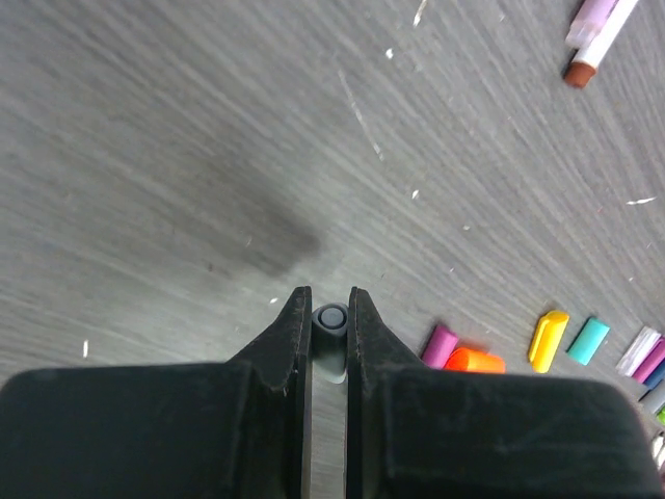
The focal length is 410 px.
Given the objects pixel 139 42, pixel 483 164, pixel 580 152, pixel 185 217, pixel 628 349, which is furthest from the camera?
pixel 628 349

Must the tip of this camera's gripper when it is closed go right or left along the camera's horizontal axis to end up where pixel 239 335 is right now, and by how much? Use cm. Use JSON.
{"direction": "left", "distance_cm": 3.6}

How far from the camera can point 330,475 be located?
0.233 metres

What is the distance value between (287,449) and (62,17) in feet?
0.387

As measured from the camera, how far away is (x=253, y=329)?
0.551 ft

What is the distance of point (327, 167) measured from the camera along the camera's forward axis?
0.150m

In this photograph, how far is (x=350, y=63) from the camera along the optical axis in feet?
0.450

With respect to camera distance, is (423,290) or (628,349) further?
(628,349)

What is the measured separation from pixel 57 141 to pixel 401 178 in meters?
0.117

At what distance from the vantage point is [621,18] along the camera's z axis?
161mm

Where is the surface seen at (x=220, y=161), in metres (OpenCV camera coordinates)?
(-0.037, -0.030, 0.135)

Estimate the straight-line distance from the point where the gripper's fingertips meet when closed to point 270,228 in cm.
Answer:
3.3

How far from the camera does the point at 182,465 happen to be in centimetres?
2.9

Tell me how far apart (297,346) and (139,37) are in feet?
0.311

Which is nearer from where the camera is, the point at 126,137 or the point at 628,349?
the point at 126,137

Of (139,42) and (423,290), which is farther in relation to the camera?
(423,290)

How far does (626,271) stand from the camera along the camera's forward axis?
0.263 metres

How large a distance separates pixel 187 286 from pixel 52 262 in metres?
0.042

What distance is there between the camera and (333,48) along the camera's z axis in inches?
5.23

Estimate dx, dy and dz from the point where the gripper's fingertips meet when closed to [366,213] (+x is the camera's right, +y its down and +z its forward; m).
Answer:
(0.016, -0.032, 0.016)

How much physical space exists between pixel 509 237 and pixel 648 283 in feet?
0.505

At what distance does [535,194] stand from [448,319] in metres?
0.076

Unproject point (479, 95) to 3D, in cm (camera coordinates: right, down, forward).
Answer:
(5.9, -6.2, 16.2)

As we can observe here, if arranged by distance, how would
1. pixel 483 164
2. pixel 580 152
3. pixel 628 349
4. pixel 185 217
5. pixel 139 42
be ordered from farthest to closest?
pixel 628 349 → pixel 580 152 → pixel 483 164 → pixel 185 217 → pixel 139 42

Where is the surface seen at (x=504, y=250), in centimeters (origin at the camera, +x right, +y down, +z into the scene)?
(8.8, -0.1, 20.8)

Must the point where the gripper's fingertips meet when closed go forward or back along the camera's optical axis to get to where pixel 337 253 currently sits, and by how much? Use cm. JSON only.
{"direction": "forward", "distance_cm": 1.9}

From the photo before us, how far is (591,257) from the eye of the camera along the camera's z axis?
241 mm
